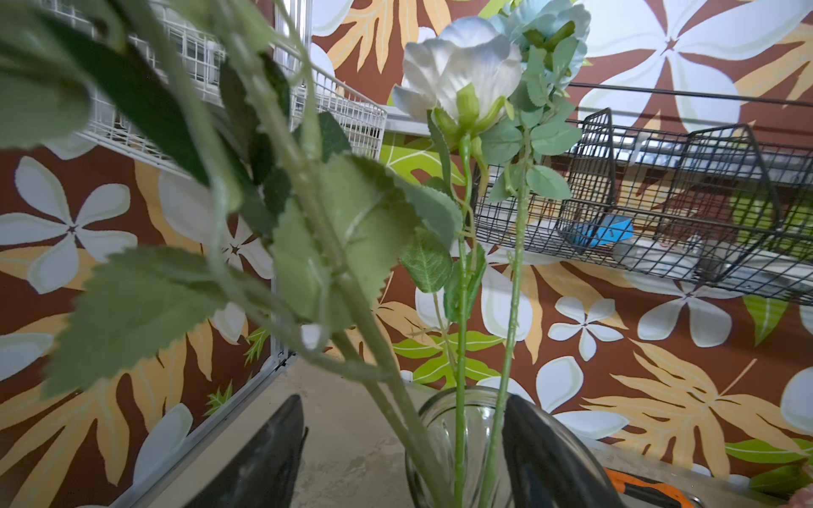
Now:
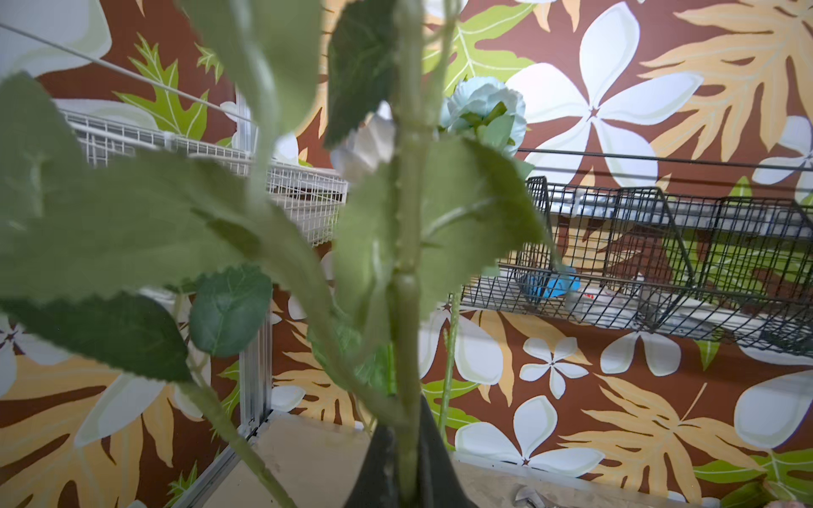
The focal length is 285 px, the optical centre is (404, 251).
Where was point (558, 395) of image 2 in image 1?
[587, 357]
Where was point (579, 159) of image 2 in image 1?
[647, 99]
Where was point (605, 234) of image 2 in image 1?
[665, 187]
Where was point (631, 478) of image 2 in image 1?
[654, 446]
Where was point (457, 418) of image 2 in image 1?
[478, 370]
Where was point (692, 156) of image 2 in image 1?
[789, 98]
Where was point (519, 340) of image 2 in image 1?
[552, 298]
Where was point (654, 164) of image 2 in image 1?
[737, 108]
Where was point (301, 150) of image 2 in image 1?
[339, 84]
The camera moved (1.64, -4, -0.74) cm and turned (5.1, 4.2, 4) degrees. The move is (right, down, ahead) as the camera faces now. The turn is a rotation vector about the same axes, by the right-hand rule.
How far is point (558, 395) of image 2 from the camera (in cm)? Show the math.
Match in image 1: (587, 357)
Lens distortion: small, but non-square pixels can throw off triangulation
Depth by eye ≈ 44.1 cm
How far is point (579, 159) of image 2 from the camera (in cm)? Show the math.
Match in image 1: (647, 99)
Lens distortion: small, but non-square pixels can throw off triangulation
Depth by eye ≈ 37.6 cm
